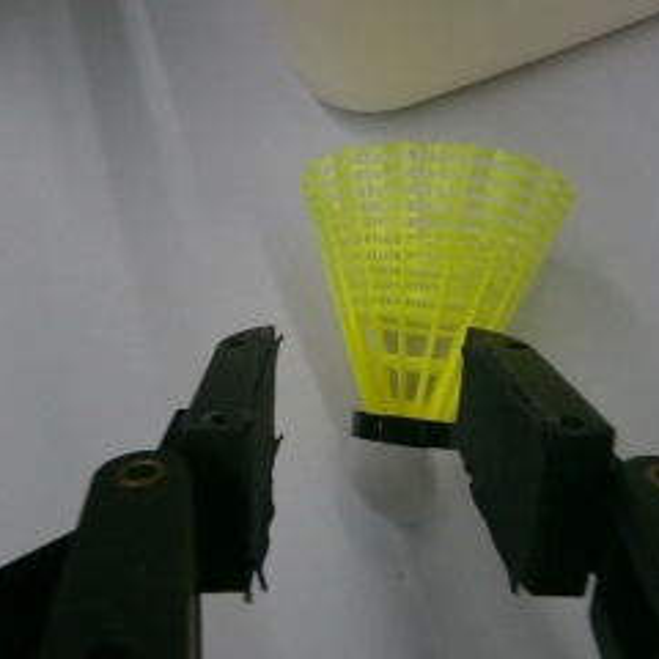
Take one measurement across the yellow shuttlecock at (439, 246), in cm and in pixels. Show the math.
Physical span ≈ 5.9 cm
Edges: (439, 144), (439, 421)
Apparent span = 421 - 144 = 277 px
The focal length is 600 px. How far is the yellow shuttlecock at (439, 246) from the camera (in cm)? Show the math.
Distance from the camera = focal length · physical span / apparent span = 600 · 5.9 / 277 = 12.8 cm
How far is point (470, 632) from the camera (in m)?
0.139
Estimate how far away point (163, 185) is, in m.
0.204
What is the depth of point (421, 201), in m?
0.130
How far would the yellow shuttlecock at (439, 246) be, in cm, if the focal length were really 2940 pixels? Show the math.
Distance from the camera = focal length · physical span / apparent span = 2940 · 5.9 / 277 = 62.6 cm
